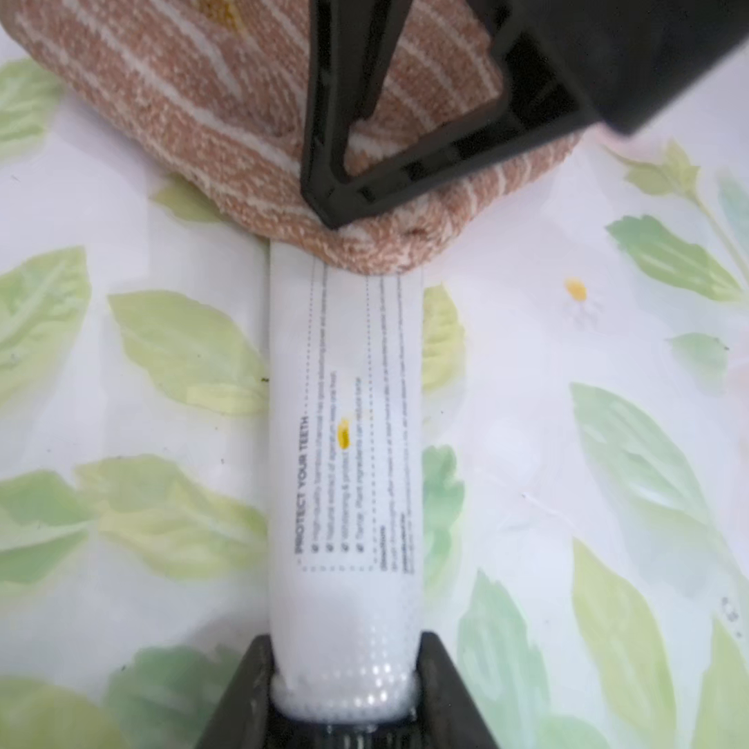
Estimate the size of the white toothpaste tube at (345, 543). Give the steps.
Real span ~ 9.6 cm
Edge pixels: (345, 272), (345, 723)
Span in pixels = 723 - 272 = 451 px
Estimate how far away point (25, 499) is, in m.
0.10
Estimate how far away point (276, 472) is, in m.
0.10
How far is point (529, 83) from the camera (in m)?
0.08
